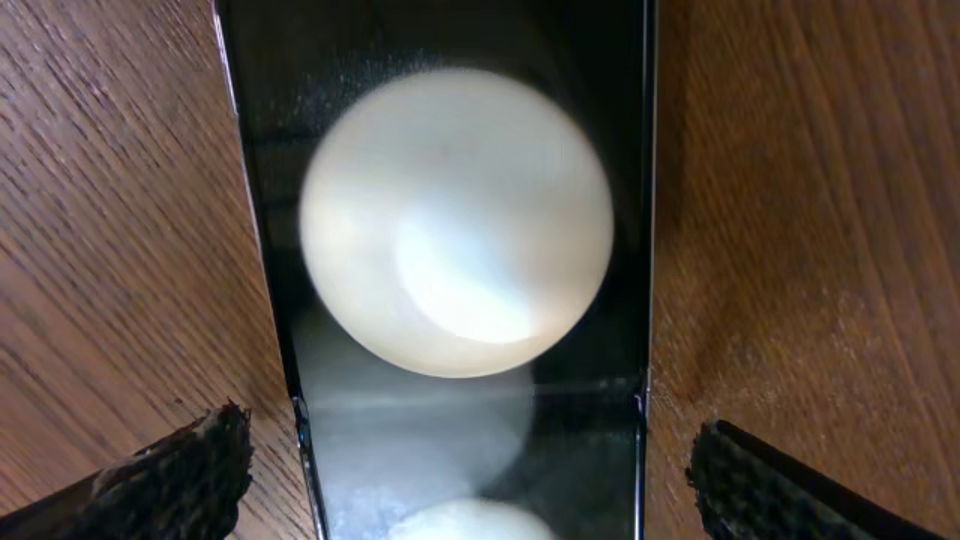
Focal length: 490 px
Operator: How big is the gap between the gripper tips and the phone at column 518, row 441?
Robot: 0.4 inches
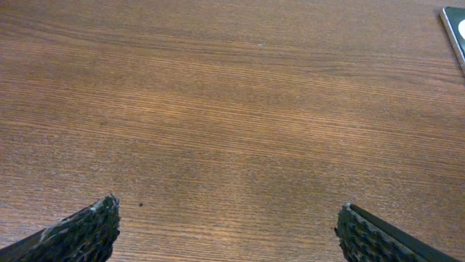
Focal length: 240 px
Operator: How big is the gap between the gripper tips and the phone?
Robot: 15.3 inches
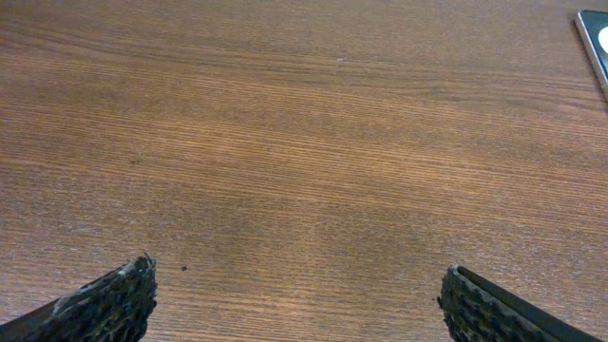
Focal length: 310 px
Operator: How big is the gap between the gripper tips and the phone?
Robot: 15.4 inches
